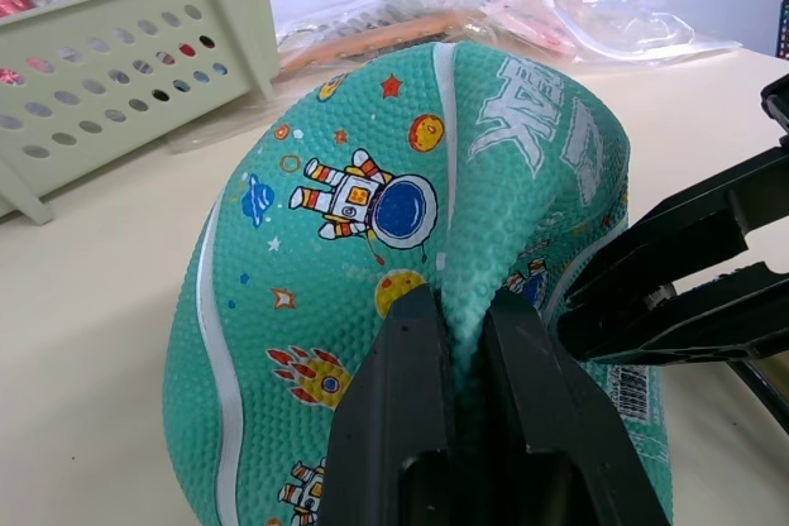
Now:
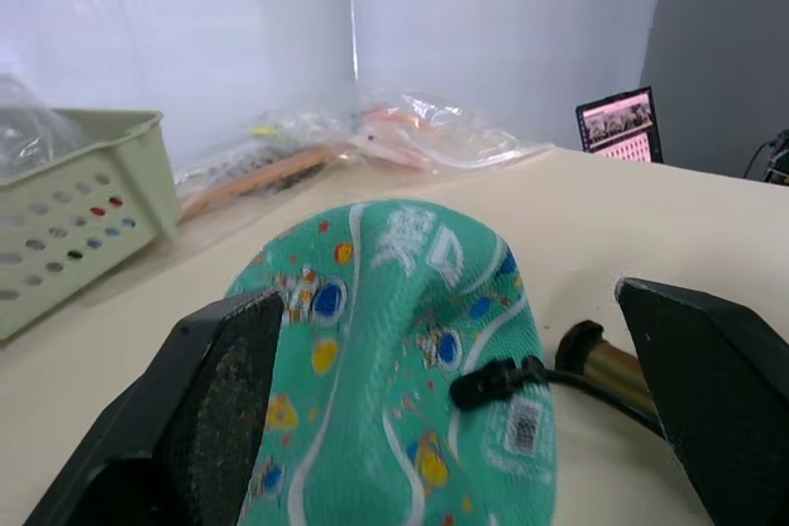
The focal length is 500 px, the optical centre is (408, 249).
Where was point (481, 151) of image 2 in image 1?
[642, 40]
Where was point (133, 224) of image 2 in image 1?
[225, 71]
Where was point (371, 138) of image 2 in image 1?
[506, 8]
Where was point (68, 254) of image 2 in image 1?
[154, 94]
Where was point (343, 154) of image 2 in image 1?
[470, 24]
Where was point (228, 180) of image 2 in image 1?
[336, 38]
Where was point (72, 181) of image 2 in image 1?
[161, 9]
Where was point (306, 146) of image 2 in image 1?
[430, 9]
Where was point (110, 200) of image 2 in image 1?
[201, 39]
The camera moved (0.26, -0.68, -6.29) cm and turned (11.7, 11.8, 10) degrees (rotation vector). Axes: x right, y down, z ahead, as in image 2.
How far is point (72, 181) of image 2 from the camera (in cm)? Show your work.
Match in image 1: (161, 9)
Lens distortion: small
Corrected for the turn = (161, 9) rotated by (-11.7, -11.8, -10) degrees = (7, 158)
Parallax in x = 7 - 72 = -65 px
Pixels from centre = 7 - 408 = -401 px
Depth = (focal length * move right - pixels from centre * move ahead) / parallax = (500 * 0.26 - (-401) * (-6.29)) / (-65) = (130 - 2522.29) / (-65) = -2392.29 / (-65) = 36.8 cm
